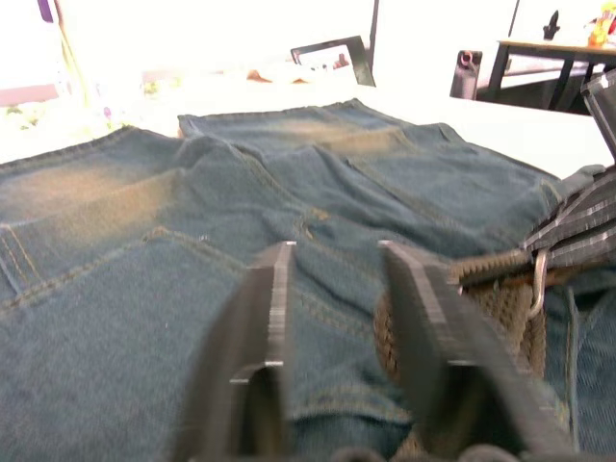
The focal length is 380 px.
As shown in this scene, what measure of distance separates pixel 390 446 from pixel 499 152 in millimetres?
364

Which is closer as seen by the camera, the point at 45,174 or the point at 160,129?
the point at 45,174

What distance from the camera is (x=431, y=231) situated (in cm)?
25.1

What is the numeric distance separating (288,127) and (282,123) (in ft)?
0.068

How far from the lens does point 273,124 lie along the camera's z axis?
477 mm

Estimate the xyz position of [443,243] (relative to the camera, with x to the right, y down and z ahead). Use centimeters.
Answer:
(8.7, 0.8, 24.4)

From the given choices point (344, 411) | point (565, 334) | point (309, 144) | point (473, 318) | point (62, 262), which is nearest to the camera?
point (473, 318)

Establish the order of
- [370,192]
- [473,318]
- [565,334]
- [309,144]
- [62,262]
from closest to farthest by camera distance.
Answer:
1. [473,318]
2. [565,334]
3. [62,262]
4. [370,192]
5. [309,144]

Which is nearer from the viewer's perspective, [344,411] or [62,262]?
[344,411]

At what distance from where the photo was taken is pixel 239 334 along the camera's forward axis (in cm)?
6.8

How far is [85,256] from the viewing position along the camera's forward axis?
0.230m

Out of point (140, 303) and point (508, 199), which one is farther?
point (508, 199)

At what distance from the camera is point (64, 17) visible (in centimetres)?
36.0

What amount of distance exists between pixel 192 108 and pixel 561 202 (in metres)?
0.479

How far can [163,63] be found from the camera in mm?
795

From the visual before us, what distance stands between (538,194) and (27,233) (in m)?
0.366

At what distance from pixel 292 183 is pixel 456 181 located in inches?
5.93

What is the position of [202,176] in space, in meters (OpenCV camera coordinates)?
(-0.088, -0.045, 0.317)

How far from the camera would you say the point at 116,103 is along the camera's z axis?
41.0 cm

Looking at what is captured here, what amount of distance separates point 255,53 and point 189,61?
22.0 centimetres

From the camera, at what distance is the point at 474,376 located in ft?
0.204

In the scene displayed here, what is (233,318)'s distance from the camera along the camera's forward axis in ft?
0.238

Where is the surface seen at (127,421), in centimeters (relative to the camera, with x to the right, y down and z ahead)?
(-6.8, 7.2, 14.1)
